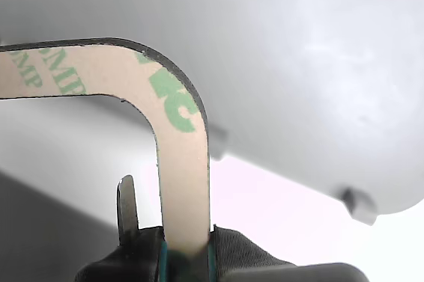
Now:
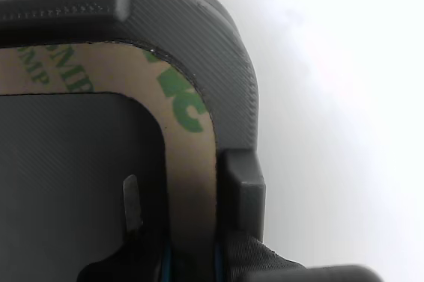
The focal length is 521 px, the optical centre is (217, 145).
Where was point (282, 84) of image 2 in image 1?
out of view
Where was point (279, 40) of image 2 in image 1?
out of view
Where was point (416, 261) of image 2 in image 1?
out of view
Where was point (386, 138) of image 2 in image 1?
out of view
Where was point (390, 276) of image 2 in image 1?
out of view
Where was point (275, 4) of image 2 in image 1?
out of view
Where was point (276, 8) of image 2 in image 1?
out of view
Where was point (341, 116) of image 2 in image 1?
out of view
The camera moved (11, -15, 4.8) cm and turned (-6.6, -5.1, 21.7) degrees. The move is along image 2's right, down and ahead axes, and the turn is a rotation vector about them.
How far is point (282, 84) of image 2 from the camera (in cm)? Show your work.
Same point in image 1: out of view, so can't triangulate
Depth by eye: about 18.2 cm
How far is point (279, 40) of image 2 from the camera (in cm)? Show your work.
Same point in image 1: out of view, so can't triangulate
Depth by eye: about 17.6 cm
